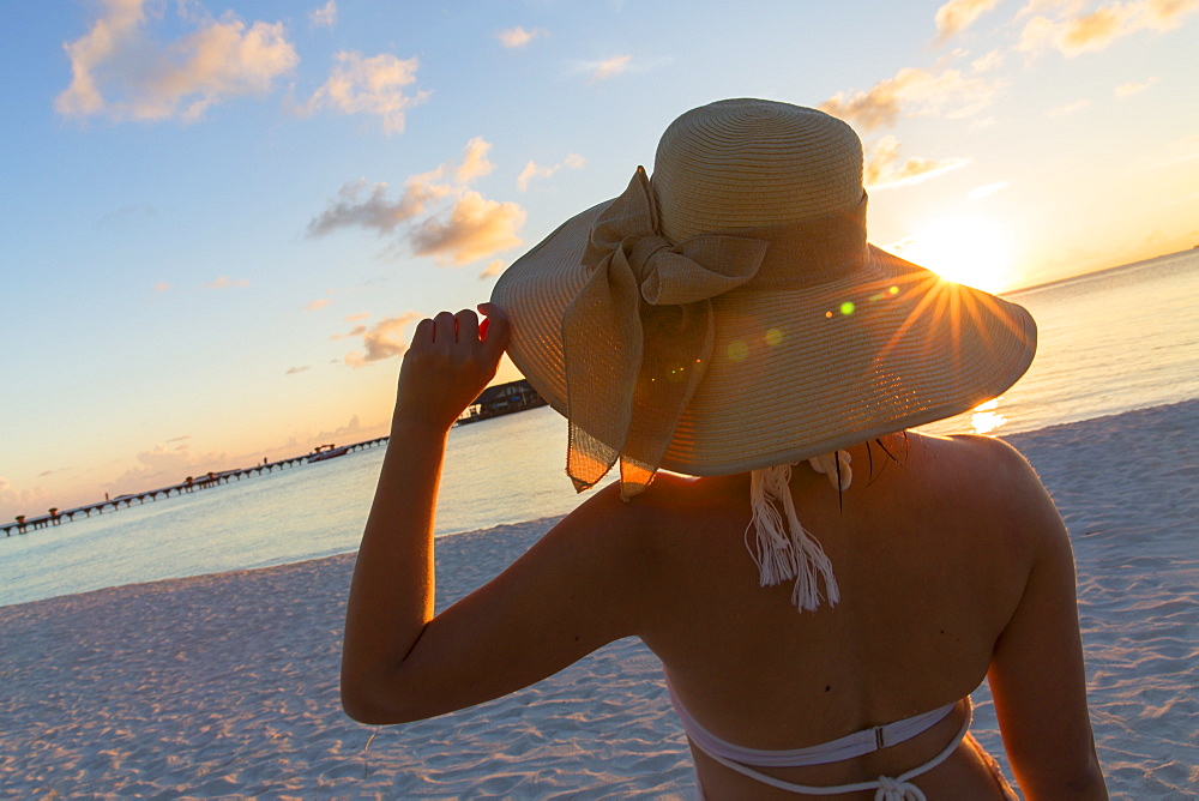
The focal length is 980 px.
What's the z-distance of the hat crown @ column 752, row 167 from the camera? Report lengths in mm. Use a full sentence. Measured from the camera, the hat crown @ column 752, row 167 is 789 millimetres away.
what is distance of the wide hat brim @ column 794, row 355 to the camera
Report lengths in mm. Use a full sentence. The distance from the camera to the wide hat brim @ column 794, row 355 is 774 millimetres.
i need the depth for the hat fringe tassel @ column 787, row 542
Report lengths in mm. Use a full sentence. Relative to the camera, the hat fringe tassel @ column 787, row 542 sits at a depth of 769 millimetres.
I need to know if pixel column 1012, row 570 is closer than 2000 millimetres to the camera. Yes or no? Yes.
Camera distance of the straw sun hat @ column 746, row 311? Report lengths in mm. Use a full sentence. The straw sun hat @ column 746, row 311 lies at roughly 808 millimetres from the camera.
